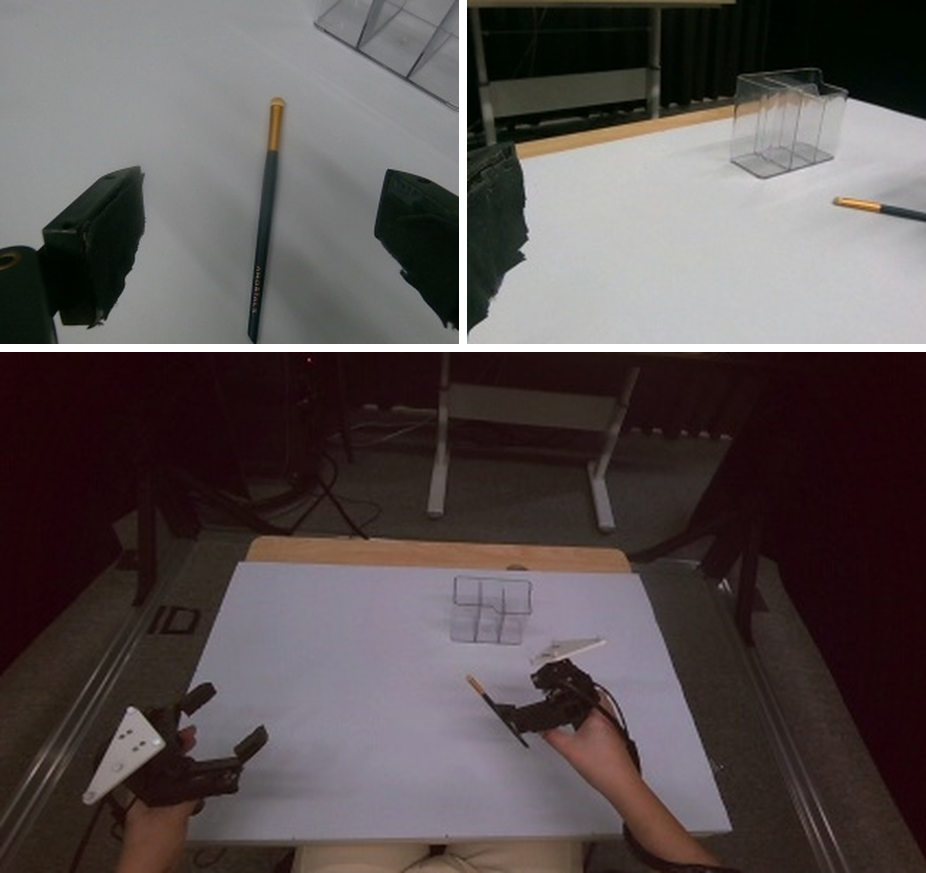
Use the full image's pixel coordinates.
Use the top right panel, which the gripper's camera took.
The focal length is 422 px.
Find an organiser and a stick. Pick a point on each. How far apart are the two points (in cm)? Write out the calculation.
Organiser: pixel (787, 121), depth ≈ 45.0 cm
Stick: pixel (878, 208), depth ≈ 40.6 cm
Difference in the image plane ≈ 11.7 cm
Depth difference = 45.0 − 40.6 = 4.4 cm
Total distance = √(difference in the image plane² + depth difference²) = √(11.7² + 4.4²) = 12.5 cm
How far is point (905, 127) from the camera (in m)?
0.655
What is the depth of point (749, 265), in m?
0.322
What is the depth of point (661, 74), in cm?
250.4
